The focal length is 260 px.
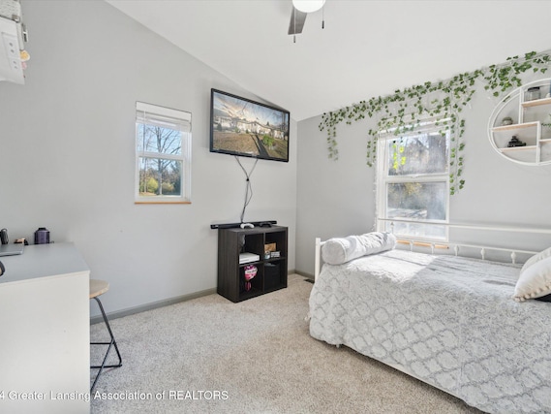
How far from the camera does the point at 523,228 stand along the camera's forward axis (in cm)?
197

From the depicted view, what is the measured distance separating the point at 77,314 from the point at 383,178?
9.32ft

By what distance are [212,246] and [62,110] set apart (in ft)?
6.06

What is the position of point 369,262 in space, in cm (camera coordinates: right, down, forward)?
(75, 44, 207)

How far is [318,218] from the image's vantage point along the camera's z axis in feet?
11.9

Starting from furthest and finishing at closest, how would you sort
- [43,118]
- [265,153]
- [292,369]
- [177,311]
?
1. [265,153]
2. [177,311]
3. [43,118]
4. [292,369]

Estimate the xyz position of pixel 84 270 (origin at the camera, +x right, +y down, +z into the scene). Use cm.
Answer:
(-86, 29, 125)

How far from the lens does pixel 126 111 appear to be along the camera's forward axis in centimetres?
256

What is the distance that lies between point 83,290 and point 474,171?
2.86 m

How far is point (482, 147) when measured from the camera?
2.17 meters

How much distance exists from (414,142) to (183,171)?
2.51m

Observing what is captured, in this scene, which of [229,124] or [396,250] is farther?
[229,124]

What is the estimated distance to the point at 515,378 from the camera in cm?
124

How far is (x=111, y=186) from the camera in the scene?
2501 millimetres

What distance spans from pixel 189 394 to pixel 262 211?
7.46ft

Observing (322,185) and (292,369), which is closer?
(292,369)

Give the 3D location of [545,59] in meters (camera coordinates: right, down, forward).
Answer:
(2.01, -1.09, 1.87)

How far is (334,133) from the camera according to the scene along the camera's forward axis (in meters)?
3.39

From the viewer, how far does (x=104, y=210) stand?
2.47m

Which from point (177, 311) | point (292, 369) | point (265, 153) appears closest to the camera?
point (292, 369)

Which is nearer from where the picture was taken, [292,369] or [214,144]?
[292,369]

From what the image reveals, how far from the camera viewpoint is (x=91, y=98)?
2.39 meters

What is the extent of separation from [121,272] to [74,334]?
1.46m
